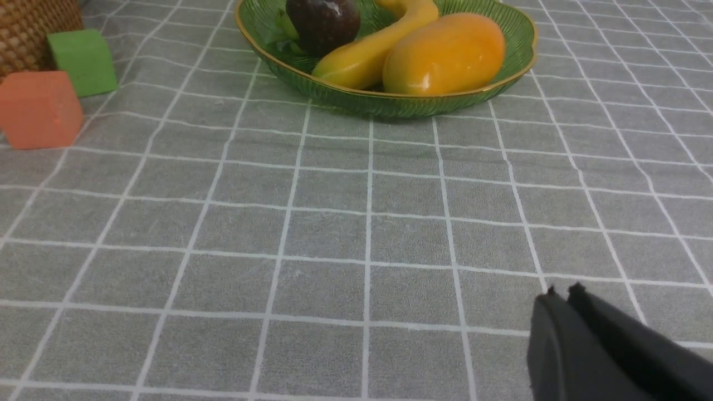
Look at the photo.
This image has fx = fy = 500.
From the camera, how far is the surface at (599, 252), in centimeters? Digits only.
30
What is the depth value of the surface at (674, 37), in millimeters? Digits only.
540
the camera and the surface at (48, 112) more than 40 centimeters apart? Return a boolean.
false
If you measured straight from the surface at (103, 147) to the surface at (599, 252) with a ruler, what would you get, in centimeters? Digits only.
32
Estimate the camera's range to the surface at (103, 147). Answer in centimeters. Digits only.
34
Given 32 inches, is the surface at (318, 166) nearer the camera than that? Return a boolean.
true
